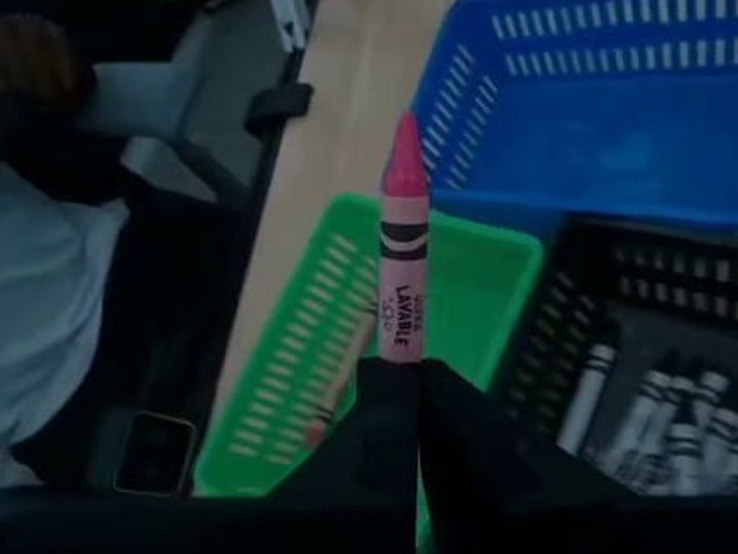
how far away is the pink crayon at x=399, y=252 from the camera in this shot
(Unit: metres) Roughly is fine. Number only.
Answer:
0.09
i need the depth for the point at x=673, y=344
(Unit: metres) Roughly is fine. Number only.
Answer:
0.22
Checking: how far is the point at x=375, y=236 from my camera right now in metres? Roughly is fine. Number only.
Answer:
0.28
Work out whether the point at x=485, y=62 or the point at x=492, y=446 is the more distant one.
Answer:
point at x=485, y=62
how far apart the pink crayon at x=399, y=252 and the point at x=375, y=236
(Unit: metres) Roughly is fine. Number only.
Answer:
0.19
